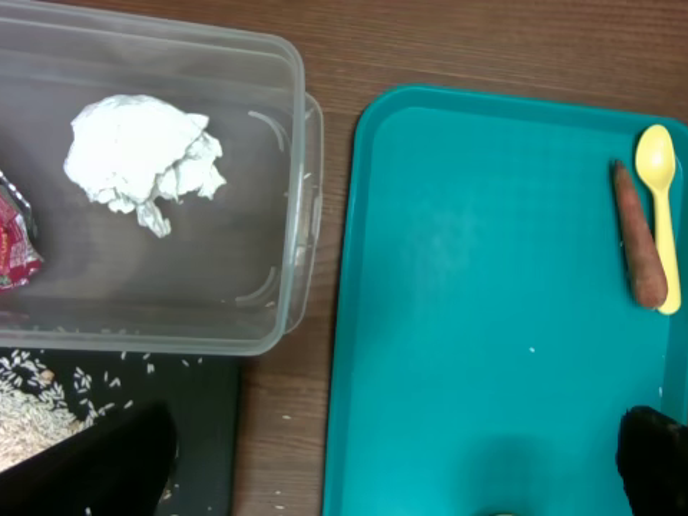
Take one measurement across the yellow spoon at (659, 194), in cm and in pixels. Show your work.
Physical size ~ 15.6 cm
Opposite edges: (650, 128), (676, 310)
Size in the image = sqrt((676 - 650)**2 + (310 - 128)**2) = 184 px
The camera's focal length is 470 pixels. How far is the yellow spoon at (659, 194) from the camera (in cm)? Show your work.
Depth = focal length * physical size / size in the image = 470 * 15.6 / 184 = 39.8 cm
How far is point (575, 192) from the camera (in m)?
0.392
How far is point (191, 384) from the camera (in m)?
0.358
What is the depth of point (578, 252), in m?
0.393
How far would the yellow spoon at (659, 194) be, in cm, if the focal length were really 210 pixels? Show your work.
Depth = focal length * physical size / size in the image = 210 * 15.6 / 184 = 17.8 cm
